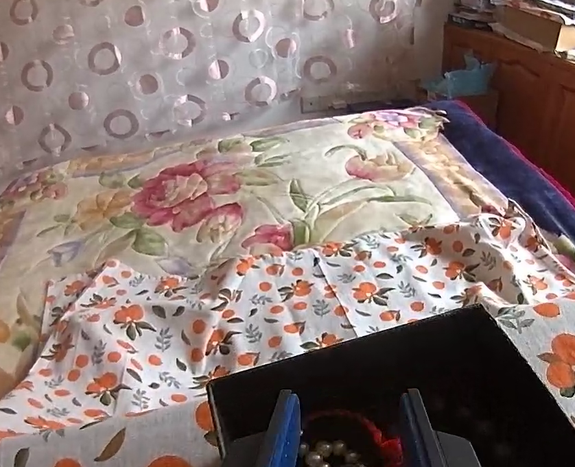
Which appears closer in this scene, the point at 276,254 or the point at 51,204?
the point at 276,254

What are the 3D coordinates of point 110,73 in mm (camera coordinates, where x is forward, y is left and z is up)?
(1653, 789, 716)

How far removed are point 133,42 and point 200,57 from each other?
31.1 centimetres

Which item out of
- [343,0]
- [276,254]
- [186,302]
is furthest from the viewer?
[343,0]

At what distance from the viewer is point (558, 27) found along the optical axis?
119.6 centimetres

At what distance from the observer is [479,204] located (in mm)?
834

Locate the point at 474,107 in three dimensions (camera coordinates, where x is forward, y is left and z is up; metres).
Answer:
(1.610, -0.762, 0.559)

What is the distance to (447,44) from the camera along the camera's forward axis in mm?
1878

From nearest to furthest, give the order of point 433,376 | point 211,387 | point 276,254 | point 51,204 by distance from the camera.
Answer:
point 211,387
point 433,376
point 276,254
point 51,204

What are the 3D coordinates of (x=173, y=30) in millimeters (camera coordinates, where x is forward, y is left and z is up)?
(1632, 508, 881)

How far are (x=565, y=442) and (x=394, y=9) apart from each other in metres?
2.027

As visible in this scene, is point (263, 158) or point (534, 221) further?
point (263, 158)

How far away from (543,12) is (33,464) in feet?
5.882

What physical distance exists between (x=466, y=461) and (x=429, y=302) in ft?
1.820

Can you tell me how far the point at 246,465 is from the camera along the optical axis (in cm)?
8.4

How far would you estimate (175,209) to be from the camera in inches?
36.33

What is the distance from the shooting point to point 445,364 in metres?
0.179

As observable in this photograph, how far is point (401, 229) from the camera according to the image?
30.57 inches

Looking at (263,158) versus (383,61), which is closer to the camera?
(263,158)

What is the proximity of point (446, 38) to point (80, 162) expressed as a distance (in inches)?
68.77

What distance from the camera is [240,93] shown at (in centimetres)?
187.2

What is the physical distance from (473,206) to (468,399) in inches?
28.85

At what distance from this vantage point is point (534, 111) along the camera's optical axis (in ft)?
4.707
